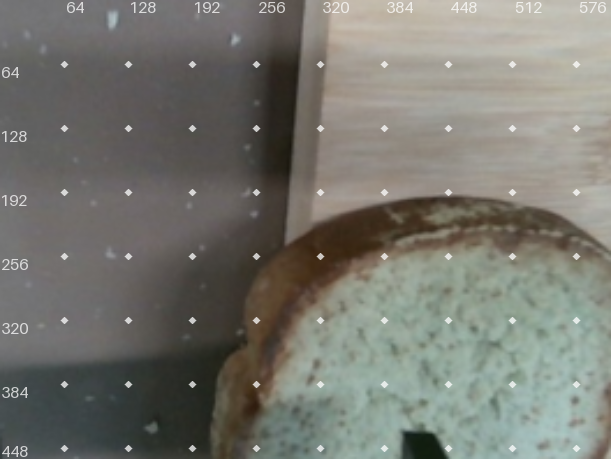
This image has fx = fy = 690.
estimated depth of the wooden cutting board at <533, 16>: 161 mm
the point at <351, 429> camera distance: 171 mm
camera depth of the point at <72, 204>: 159 mm
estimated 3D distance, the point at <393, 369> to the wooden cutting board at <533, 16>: 89 mm
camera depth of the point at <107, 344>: 177 mm
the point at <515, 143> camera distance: 173 mm
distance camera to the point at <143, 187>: 163 mm
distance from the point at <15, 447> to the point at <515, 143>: 152 mm
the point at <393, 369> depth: 168 mm
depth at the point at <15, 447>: 180 mm
